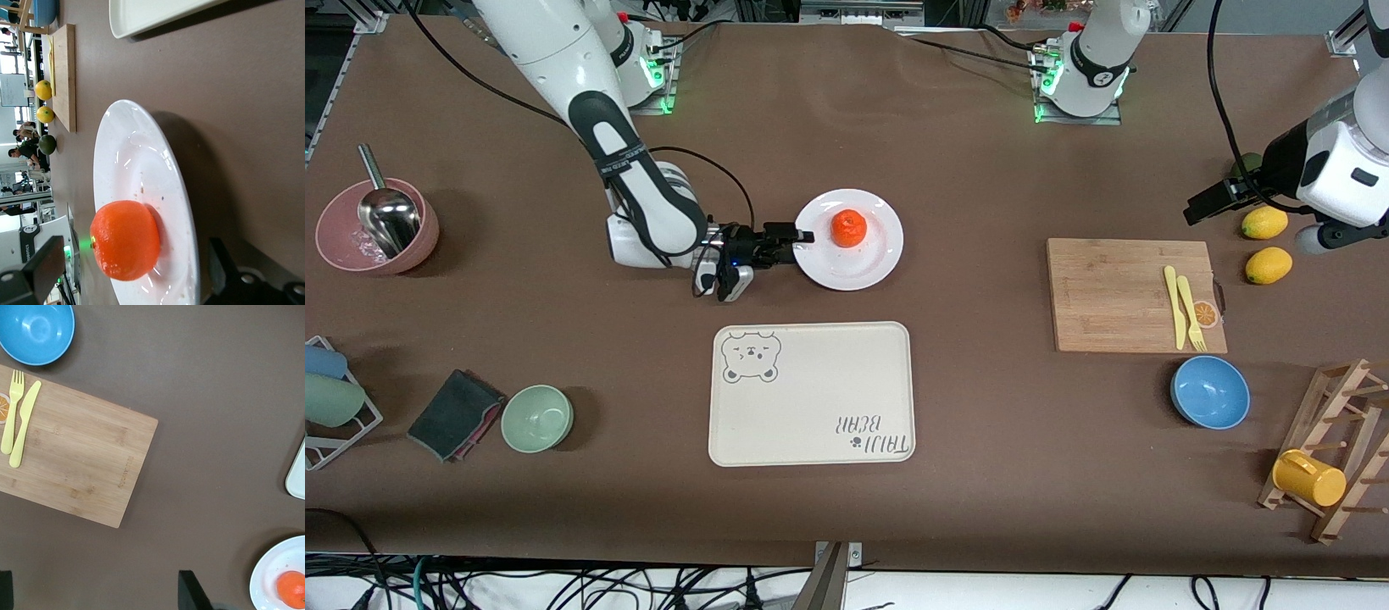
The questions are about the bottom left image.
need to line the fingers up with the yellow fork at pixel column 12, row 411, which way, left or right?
left

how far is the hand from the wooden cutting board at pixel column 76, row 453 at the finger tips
40.4 cm

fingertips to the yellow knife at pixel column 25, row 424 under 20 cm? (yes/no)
no

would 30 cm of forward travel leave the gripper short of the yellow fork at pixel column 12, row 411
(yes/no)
yes

